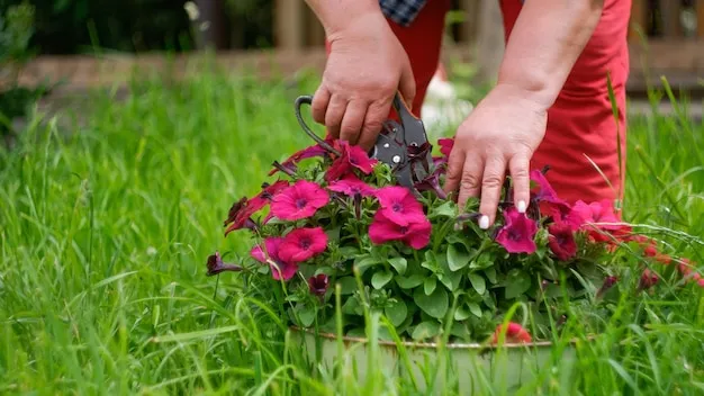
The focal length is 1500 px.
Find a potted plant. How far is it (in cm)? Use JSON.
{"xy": [426, 259], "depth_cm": 166.6}
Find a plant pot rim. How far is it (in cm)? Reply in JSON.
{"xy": [435, 343], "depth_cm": 160.2}
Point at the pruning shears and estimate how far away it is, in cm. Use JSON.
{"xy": [391, 143], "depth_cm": 180.5}
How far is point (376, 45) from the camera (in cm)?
178.8
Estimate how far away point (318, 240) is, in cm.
167.9
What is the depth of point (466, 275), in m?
1.675
